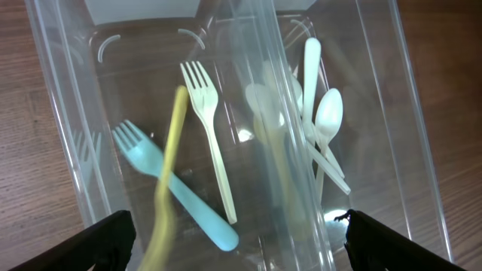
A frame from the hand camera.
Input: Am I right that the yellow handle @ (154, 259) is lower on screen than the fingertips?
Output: Yes.
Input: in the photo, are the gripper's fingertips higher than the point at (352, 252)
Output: Yes.
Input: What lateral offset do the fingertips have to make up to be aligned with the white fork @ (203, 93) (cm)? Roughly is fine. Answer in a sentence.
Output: For the fingers to line up with the white fork @ (203, 93), the hand should shift 4 cm to the left.
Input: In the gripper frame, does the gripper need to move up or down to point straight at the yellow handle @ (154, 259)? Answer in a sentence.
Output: In the gripper's own frame, pointing straight at the yellow handle @ (154, 259) requires the gripper to move down.
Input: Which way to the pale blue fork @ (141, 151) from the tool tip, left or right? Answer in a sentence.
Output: With respect to the fingers, the pale blue fork @ (141, 151) is located on the left.
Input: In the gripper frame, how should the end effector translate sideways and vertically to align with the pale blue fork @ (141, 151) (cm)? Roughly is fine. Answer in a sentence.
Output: In the gripper's frame, pointing the fingers straight at the pale blue fork @ (141, 151) calls for a shift of 9 cm to the left and 3 cm down.
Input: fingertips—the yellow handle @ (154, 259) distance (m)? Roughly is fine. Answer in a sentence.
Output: From the fingertips, the distance to the yellow handle @ (154, 259) comes to 0.17 m.
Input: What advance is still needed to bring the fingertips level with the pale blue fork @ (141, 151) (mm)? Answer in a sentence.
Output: The forward distance from the fingertips along the tool axis to the pale blue fork @ (141, 151) is 113 mm.
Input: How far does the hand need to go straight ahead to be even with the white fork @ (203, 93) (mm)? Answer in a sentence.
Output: The approach-axis offset between the TCP and the white fork @ (203, 93) is 174 mm.
